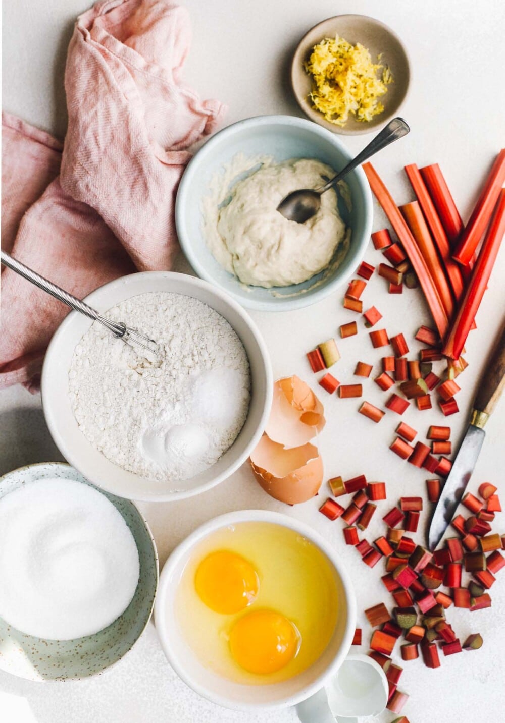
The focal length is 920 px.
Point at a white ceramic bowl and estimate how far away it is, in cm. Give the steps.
Pixel: (66, 414)
Edges: (55, 440), (257, 330)
Apparent span = √((257 - 55)² + (440 - 330)²) = 230 px
True span ≈ 14.7 cm
Depth = focal length × true span / apparent span = 920 × 14.7 / 230 = 58.8 cm
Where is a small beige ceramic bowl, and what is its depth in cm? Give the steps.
Pixel: (374, 45)
Edges: (291, 73), (408, 61)
Apparent span = √((408 - 291)² + (73 - 61)²) = 118 px
True span ≈ 8.1 cm
Depth = focal length × true span / apparent span = 920 × 8.1 / 118 = 63.2 cm
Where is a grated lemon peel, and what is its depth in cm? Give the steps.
Pixel: (346, 81)
Edges: (318, 43), (372, 117)
Apparent span = √((372 - 318)² + (117 - 43)²) = 92 px
True span ≈ 6.3 cm
Depth = focal length × true span / apparent span = 920 × 6.3 / 92 = 63.0 cm
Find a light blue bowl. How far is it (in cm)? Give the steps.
Pixel: (282, 149)
Edges: (247, 118), (298, 308)
Apparent span = √((298 - 247)² + (308 - 118)²) = 197 px
True span ≈ 13.2 cm
Depth = focal length × true span / apparent span = 920 × 13.2 / 197 = 61.6 cm
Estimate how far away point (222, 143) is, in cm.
61.4
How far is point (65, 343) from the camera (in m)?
0.58
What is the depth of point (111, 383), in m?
0.59
